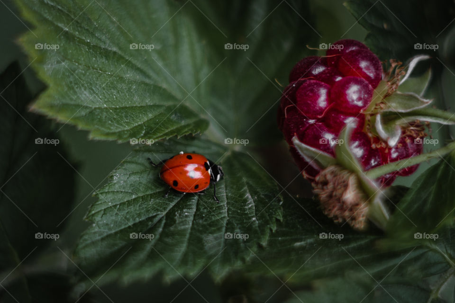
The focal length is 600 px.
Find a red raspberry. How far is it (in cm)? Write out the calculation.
Location: (339, 107)
Edges: (301, 60), (395, 178)
Apparent size = sqrt((395 - 301)^2 + (178 - 60)^2) = 151 px
Real size ≈ 1.8 cm
Distance from the camera = focal length * real size / apparent size = 600 * 1.8 / 151 = 7.2 cm
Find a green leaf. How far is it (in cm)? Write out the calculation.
Location: (337, 250)
Edges: (255, 252), (450, 263)
Apparent size = sqrt((450 - 255)^2 + (263 - 252)^2) = 195 px
Real size ≈ 2.4 cm
Distance from the camera = focal length * real size / apparent size = 600 * 2.4 / 195 = 7.4 cm
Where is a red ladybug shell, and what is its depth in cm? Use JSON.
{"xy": [186, 173], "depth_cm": 7.3}
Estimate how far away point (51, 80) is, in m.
0.072
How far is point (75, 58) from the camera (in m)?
0.073
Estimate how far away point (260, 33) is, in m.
0.087
